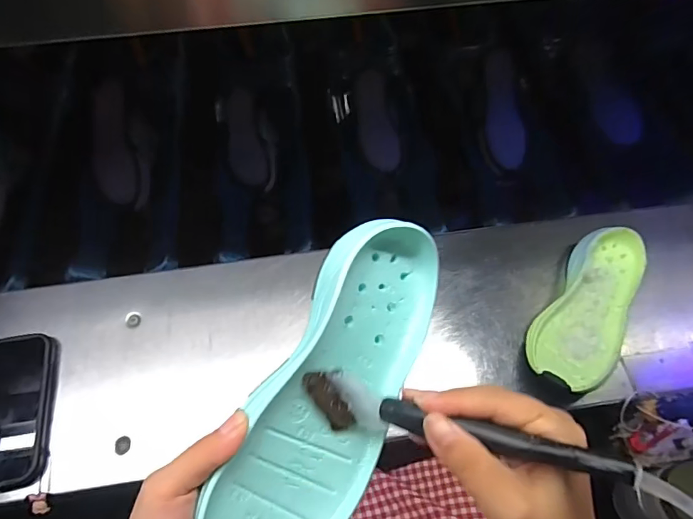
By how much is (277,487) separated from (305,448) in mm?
26

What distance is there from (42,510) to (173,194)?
40.0cm

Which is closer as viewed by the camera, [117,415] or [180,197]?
[117,415]

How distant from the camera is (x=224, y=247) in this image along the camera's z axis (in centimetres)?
64.9

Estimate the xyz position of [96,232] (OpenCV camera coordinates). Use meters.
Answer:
(-0.346, -0.037, 0.642)

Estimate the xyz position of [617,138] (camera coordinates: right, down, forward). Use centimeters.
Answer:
(43.5, -19.4, 74.4)

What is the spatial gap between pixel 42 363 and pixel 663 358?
2.258 feet

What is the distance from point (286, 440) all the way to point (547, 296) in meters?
0.409

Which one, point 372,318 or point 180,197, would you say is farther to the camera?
point 180,197

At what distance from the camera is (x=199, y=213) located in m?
0.668

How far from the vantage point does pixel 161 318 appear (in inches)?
21.64

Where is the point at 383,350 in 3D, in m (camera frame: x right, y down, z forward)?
(0.025, 0.060, 0.304)

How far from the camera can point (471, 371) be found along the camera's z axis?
527mm

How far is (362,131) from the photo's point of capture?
719 millimetres

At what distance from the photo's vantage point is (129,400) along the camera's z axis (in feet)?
1.651

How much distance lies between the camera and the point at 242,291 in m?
0.560

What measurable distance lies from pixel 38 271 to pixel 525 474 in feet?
2.079

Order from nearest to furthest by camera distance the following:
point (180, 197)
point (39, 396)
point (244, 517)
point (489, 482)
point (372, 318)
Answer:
point (489, 482) < point (244, 517) < point (372, 318) < point (39, 396) < point (180, 197)

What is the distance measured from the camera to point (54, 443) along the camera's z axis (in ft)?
1.589

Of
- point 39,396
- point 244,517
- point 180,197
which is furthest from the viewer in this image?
point 180,197

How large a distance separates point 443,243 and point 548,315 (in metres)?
0.161

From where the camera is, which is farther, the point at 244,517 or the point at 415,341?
the point at 415,341

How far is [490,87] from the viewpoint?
720 mm
